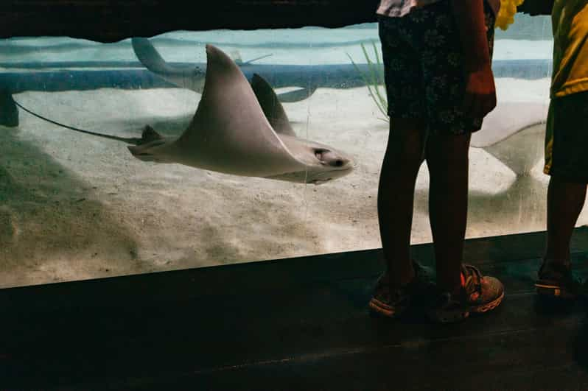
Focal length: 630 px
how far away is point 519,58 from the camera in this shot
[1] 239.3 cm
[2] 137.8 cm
[1] 239.3 cm
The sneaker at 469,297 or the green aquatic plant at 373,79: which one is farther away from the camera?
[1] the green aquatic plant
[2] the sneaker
[1] the green aquatic plant
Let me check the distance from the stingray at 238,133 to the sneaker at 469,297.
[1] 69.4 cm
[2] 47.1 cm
[1] 69.4 cm
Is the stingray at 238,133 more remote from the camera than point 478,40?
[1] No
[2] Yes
[2] Yes
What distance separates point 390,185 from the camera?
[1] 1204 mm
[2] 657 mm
[1] 1204 mm
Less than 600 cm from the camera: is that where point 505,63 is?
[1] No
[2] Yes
[2] Yes
